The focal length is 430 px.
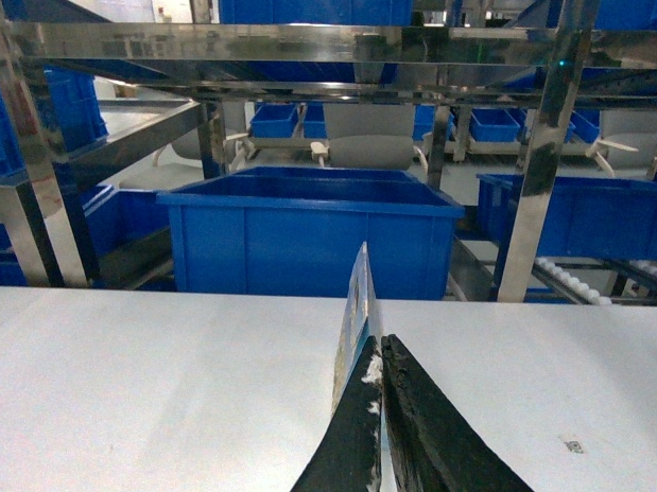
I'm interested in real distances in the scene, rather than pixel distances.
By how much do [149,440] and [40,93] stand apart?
1.462 ft

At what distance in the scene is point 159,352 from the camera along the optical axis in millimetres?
509

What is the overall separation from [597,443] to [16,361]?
0.622 metres

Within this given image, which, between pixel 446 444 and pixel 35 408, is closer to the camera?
pixel 446 444

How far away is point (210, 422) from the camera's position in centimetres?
41.3

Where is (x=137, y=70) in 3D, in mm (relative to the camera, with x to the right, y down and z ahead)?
(-294, -271, 667)

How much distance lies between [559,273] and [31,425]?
92.5cm

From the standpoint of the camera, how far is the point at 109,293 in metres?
0.621

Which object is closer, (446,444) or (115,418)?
(446,444)

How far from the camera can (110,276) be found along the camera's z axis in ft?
2.578

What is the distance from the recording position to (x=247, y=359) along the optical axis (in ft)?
1.627

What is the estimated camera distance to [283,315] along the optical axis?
574 millimetres

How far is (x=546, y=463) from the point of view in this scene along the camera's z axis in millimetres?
370

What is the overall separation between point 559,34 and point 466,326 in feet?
1.161

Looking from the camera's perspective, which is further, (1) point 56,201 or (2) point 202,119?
(2) point 202,119

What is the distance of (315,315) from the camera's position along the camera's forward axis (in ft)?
1.883

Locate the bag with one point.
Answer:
[357,293]

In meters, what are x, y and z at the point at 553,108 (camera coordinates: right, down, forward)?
(0.258, -0.158, 0.481)
